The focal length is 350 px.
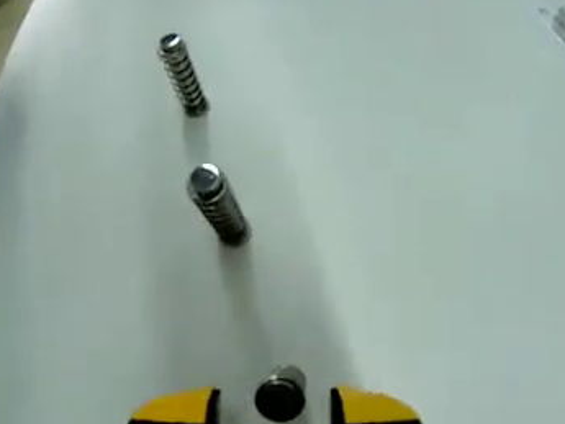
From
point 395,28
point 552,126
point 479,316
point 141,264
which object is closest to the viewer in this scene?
point 479,316

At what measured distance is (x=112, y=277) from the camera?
0.169m

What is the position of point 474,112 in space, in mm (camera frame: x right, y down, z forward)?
(127, -68, 197)

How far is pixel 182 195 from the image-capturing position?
0.608ft

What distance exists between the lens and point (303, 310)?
0.158m

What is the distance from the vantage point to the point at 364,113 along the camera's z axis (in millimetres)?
199

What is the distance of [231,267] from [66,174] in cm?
13.5

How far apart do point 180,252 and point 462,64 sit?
0.761ft

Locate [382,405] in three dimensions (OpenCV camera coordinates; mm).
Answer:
(29, 56, 86)

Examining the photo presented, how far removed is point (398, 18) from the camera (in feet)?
0.777

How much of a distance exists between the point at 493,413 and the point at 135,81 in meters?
0.309

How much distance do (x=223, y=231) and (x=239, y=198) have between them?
29 mm

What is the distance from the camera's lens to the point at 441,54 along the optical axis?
219 millimetres

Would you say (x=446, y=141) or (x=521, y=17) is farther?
(x=521, y=17)

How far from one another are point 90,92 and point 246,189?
15.9 cm

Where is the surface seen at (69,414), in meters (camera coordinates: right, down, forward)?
(-0.117, 0.110, 0.139)

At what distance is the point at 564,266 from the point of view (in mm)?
154

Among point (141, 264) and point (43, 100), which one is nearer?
point (141, 264)

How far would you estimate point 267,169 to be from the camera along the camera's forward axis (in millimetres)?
188

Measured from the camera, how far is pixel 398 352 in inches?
5.77

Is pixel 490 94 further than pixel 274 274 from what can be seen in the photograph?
Yes

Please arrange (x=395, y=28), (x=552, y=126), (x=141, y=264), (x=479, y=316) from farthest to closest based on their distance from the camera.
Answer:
(x=395, y=28), (x=552, y=126), (x=141, y=264), (x=479, y=316)

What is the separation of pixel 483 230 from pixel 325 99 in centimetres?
12.2
